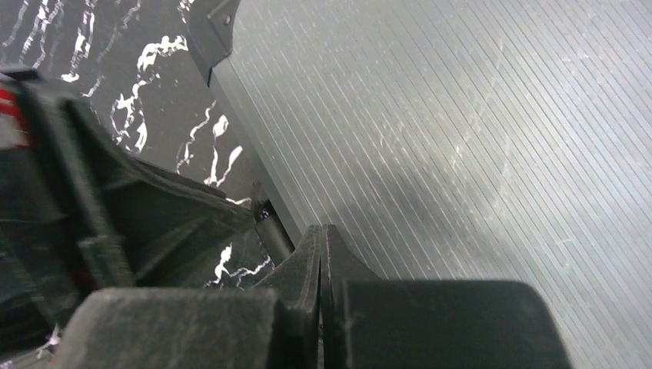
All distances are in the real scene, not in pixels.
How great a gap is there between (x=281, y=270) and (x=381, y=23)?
0.375 ft

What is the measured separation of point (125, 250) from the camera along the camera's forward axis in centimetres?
14.0

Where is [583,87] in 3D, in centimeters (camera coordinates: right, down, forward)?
(9.6, -3.7, 12.2)

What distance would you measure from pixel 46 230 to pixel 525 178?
0.174 meters

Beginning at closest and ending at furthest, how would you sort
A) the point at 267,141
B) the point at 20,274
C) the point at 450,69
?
the point at 20,274
the point at 450,69
the point at 267,141

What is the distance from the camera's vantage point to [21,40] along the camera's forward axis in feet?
1.189

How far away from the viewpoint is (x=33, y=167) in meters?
0.106

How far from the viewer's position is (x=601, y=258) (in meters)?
0.122

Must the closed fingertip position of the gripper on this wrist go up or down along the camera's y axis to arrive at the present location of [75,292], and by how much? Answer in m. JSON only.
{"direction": "down", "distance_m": 0.021}

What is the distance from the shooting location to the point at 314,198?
0.512 feet

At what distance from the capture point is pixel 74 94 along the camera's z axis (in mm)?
108

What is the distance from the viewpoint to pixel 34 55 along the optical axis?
356 mm

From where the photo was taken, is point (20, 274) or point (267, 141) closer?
point (20, 274)

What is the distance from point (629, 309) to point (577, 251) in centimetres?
2.5

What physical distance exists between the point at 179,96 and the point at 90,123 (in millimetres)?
205

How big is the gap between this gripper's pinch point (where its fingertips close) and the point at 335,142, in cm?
4.0

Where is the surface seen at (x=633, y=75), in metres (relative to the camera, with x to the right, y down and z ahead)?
(0.109, -0.040, 0.118)

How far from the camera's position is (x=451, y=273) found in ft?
0.452

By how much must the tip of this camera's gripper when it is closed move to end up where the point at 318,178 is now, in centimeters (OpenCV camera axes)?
(0.4, -2.2, 0.6)

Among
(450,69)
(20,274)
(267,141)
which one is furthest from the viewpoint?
(267,141)

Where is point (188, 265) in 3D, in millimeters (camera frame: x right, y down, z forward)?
(-70, 39, 169)

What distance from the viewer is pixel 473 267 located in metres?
0.135

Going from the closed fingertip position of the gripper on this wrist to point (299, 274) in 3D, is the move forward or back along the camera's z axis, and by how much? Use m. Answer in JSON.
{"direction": "back", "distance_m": 0.062}

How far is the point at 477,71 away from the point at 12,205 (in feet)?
0.558

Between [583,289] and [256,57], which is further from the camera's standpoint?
[256,57]

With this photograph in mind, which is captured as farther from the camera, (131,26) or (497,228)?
(131,26)

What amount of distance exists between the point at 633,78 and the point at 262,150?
0.149m
